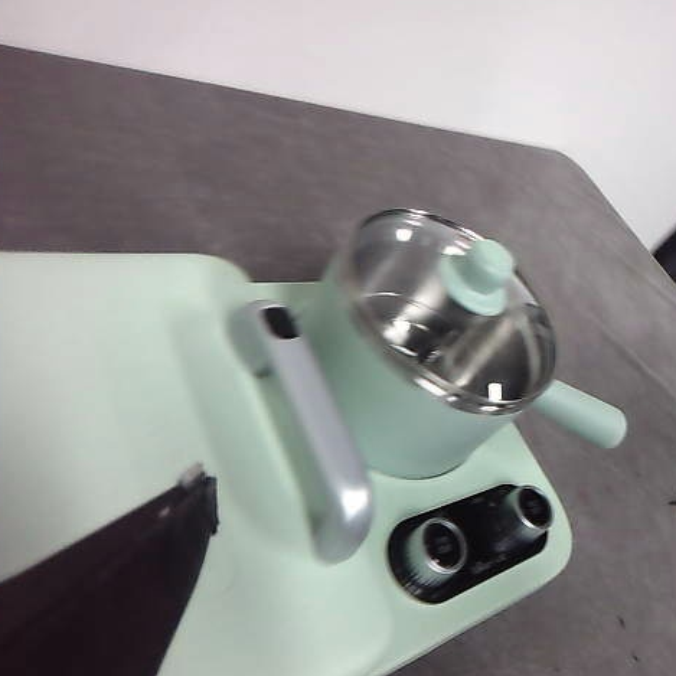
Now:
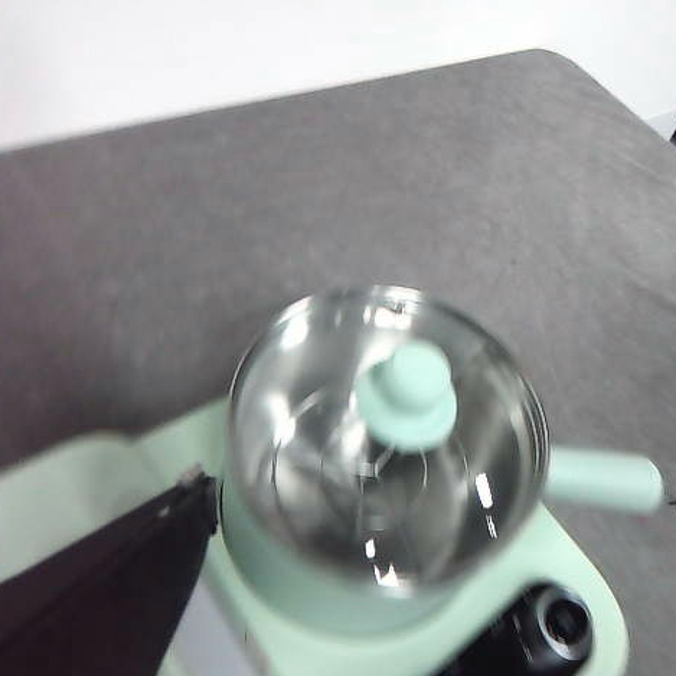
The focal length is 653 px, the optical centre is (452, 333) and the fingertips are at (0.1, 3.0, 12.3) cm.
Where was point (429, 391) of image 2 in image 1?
[496, 274]
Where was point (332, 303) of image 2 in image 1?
[428, 221]
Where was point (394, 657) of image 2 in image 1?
[400, 490]
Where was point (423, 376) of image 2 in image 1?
[495, 263]
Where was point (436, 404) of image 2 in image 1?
[496, 287]
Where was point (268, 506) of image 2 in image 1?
[367, 315]
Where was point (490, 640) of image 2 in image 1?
[471, 504]
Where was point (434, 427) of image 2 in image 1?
[490, 304]
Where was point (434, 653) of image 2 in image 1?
[429, 500]
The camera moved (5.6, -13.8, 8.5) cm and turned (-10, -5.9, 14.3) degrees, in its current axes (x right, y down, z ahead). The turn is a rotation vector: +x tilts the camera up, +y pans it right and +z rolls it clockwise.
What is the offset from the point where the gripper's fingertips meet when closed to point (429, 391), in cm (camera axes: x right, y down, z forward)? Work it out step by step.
Match in image 1: (496, 274)
Lens distortion: small
Corrected for the turn = (496, 274) rotated by (10, 5.9, -14.3) degrees = (535, 138)
Disparity in y = 138 − 391 = -253 px
Pixels from centre = 138 − 333 = -195 px
Depth = (focal length × move down − pixels from centre × move ahead) / disparity = (653 × (-13.8) − (-195) × 8.5) / (-253) = (-9011.4 − (-1657.5)) / (-253) = -7353.9 / (-253) = 29.1 cm
Right of the camera = (x − centre x) × depth / focal length = (429 − 452) × 29.1 / 653 = -1.0 cm
Down from the camera = (y − centre y) × depth / focal length = (391 − 333) × 29.1 / 653 = 2.6 cm
From the fingertips = (right, down, depth) − fingertips = (-1.0, 2.6, 29.1) − (0.1, 3.0, 12.3) = (-1.1, -0.4, 16.8) cm
Would closing now pinch that exact spot? no
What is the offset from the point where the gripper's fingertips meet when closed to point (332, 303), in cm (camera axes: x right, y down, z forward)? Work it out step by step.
Match in image 1: (428, 221)
Lens distortion: small
Corrected for the turn = (428, 221) rotated by (10, 5.9, -14.3) degrees = (452, 102)
Disparity in y = 102 − 303 = -201 px
Pixels from centre = 102 − 333 = -231 px
Depth = (focal length × move down − pixels from centre × move ahead) / disparity = (653 × (-13.8) − (-231) × 8.5) / (-201) = (-9011.4 − (-1963.5)) / (-201) = -7047.9 / (-201) = 35.1 cm
Right of the camera = (x − centre x) × depth / focal length = (332 − 452) × 35.1 / 653 = -6.5 cm
Down from the camera = (y − centre y) × depth / focal length = (303 − 333) × 35.1 / 653 = -1.6 cm
From the fingertips = (right, down, depth) − fingertips = (-6.5, -1.6, 35.1) − (0.1, 3.0, 12.3) = (-6.6, -4.6, 22.8) cm
Would closing now pinch that exact spot? no
